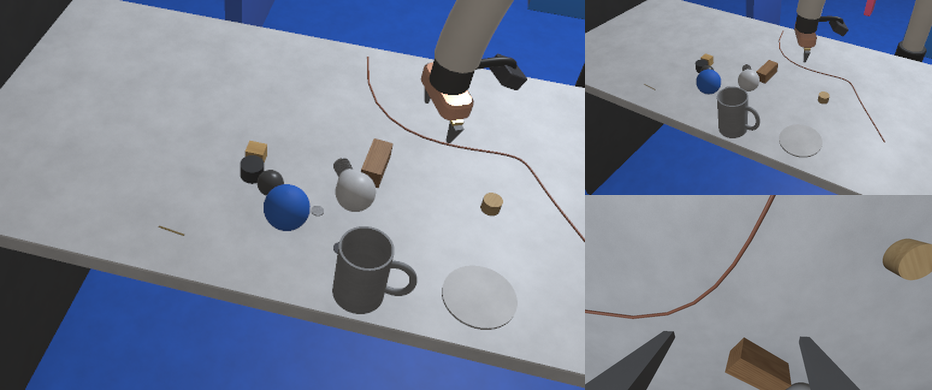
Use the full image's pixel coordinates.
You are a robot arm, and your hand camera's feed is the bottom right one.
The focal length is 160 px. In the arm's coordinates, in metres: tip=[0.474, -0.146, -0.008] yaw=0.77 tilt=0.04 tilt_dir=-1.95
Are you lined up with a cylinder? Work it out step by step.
Cylinder: pixel (908, 259)
Spot straight below the gripper: (747, 289)
Gap right in the image ≈ 0.124 m
Gap up in the image ≈ 0.046 m
Image right, in the arm's axes = (cos(yaw), sin(yaw)) = (cos(0.77), sin(0.77)) = (0.718, 0.696)
Image up, in the arm's axes = (-sin(yaw), cos(yaw)) = (-0.696, 0.718)
Move = gap right × image right + gap up × image up = 0.124 × (0.718, 0.696) + 0.046 × (-0.696, 0.718) = (0.057, 0.119) m
Target = tip + move = (0.474, -0.146) + (0.057, 0.119) = (0.531, -0.027) m
Distance to move = √(0.057² + 0.119²) = 0.132 m
Lined up (within 0.02 m)? 0.132 ≥ 0.02, so no
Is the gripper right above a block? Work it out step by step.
Block: pixel (758, 366)
Spot straight below the gripper: (747, 289)
Gap right in the image ≈ 0.016 m
Gap up in the image ≈ -0.078 m
Image right, in the arm's axes = (cos(yaw), sin(yaw)) = (cos(0.77), sin(0.77)) = (0.718, 0.696)
Image up, in the arm's axes = (-sin(yaw), cos(yaw)) = (-0.696, 0.718)
Move = gap right × image right + gap up × image up = 0.016 × (0.718, 0.696) + (-0.078) × (-0.696, 0.718) = (0.066, -0.045) m
Target = tip + move = (0.474, -0.146) + (0.066, -0.045) = (0.540, -0.191) m
Distance to move = √(0.066² + (-0.045)²) = 0.080 m
Lined up (within 0.02 m)? 0.080 ≥ 0.02, so no
